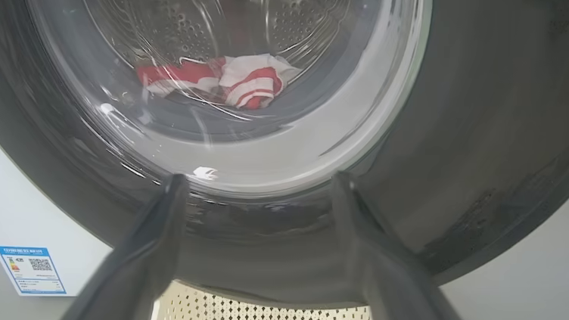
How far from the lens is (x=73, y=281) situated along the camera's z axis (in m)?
0.507

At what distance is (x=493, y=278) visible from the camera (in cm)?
69.1

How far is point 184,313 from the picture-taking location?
50.1cm

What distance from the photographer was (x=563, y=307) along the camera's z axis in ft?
2.150

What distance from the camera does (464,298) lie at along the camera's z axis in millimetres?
646

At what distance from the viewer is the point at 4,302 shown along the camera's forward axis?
1.759 feet

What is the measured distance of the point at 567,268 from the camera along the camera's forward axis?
28.76 inches

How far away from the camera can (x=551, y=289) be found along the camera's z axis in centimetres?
68.4
